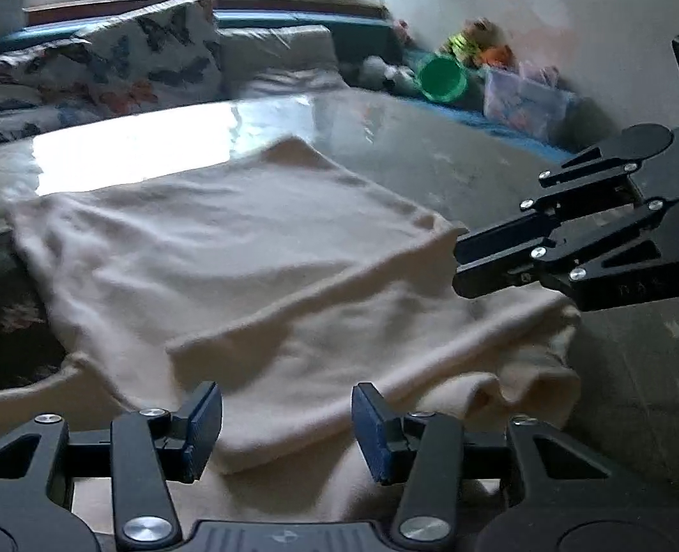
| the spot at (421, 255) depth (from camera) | 28.4 cm |
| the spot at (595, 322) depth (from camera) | 29.2 cm |
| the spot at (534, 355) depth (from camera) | 22.9 cm |
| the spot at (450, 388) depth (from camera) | 19.6 cm |
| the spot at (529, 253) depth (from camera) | 21.7 cm |
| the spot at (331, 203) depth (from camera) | 37.1 cm |
